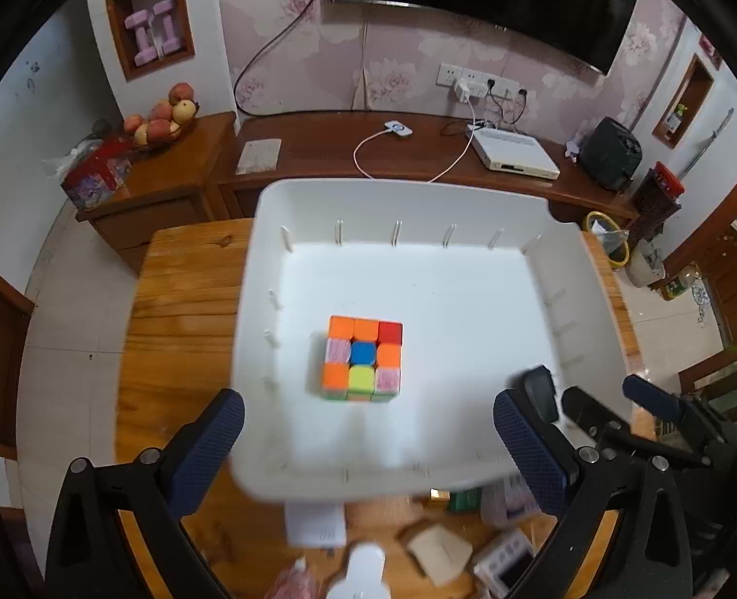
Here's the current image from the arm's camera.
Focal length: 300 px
Point (245,82) sits 30.6 in from the camera.
Point (353,308) sits 11.0 in from the camera.
Point (424,111) sits 38.3 in from the camera.
Point (308,499) sits 5.3 in from the camera.
Point (562,348) sits 10.5 in from the camera.
